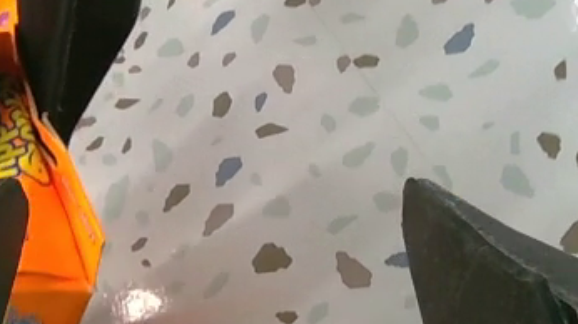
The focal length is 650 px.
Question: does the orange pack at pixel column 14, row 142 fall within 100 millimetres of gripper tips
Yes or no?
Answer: Yes

